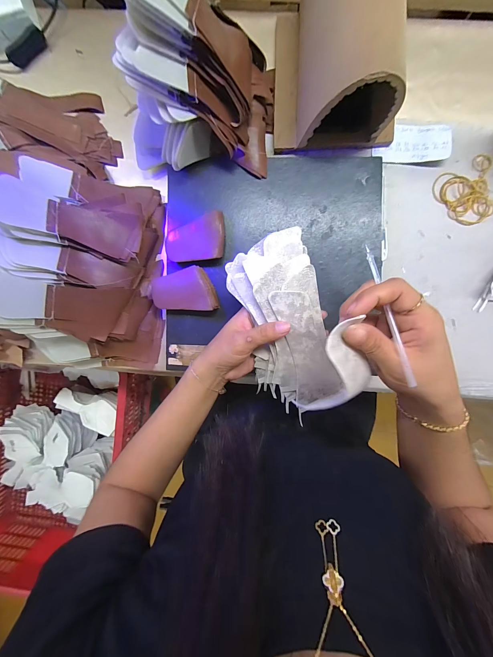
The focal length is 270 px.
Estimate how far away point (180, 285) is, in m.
0.374
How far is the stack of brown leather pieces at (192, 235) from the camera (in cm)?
38.2
